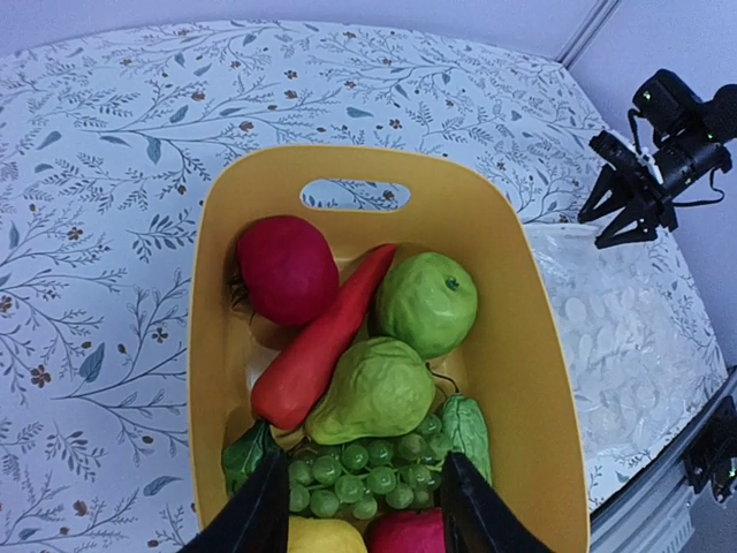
Drawing a vertical line through the light green apple, how many of the red round fruit located at [288, 269] and the light green apple lie strictly to its right in the picture: none or one?
Answer: None
Which side of the red round fruit located at [288, 269] would I tap, right or left as seen in the image, to move it closer to the light green apple?
Answer: Left
